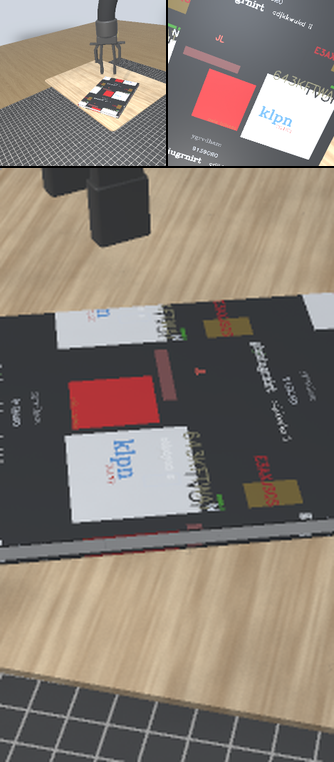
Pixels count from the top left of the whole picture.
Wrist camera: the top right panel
estimated 3D distance, pixel (296, 8) to the book at (235, 58) (centimetres): 5
the book at (235, 58) z-depth (centimetres): 19
dist pixel (251, 89) to pixel (229, 110) (centimetres): 2
pixel (296, 8) z distance from camera (centimetres): 18
farther item, pixel (302, 156) vs pixel (272, 29): pixel (302, 156)
viewer distance to pixel (229, 110) (centimetres): 20
pixel (259, 32) z-depth (centimetres): 19
